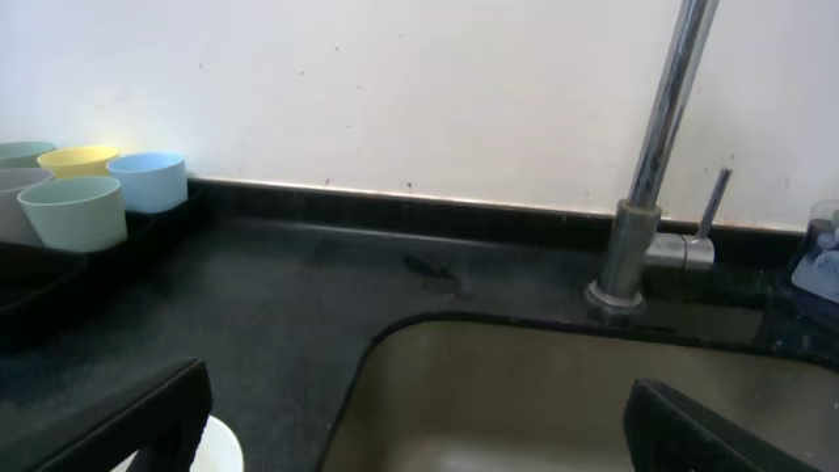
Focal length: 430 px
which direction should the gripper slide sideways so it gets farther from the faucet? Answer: left
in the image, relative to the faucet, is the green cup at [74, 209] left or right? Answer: left
